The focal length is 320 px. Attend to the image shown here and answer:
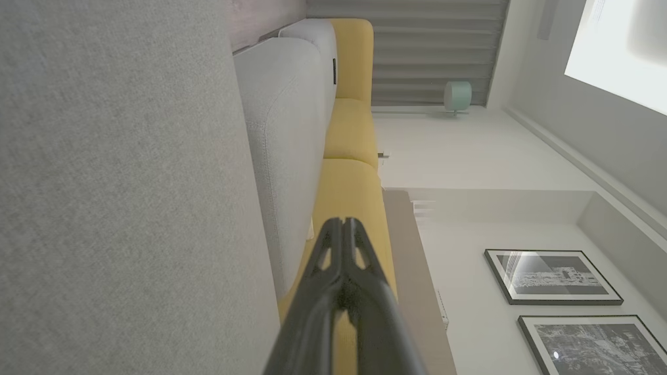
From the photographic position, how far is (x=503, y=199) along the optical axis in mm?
2163

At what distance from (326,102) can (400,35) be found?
236.2cm

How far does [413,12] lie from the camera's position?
133.58 inches

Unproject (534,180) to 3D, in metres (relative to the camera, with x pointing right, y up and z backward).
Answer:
(1.425, 0.048, -2.230)

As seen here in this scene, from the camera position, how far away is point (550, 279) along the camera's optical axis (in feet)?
5.674

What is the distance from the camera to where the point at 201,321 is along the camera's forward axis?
0.260m

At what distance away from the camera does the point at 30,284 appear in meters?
0.126

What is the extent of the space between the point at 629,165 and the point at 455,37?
2163 millimetres

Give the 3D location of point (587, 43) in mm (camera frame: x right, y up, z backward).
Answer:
(2078, 1190, -2552)

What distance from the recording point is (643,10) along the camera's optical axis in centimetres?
205.0

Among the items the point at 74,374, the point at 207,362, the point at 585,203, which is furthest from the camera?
the point at 585,203

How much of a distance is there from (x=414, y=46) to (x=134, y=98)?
382.8cm

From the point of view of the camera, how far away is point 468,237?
2116 mm

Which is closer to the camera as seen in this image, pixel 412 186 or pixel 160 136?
pixel 160 136

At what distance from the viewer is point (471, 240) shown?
209.0 cm

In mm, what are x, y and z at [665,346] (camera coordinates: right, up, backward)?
(1545, -739, -1350)

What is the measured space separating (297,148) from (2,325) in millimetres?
764

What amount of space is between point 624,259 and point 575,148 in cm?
115.7

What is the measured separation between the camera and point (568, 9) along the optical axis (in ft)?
9.261

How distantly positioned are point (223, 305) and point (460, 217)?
7.153 feet

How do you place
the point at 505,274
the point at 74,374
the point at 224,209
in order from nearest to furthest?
the point at 74,374
the point at 224,209
the point at 505,274

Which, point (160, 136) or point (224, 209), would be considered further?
point (224, 209)

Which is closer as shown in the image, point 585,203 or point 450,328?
point 450,328
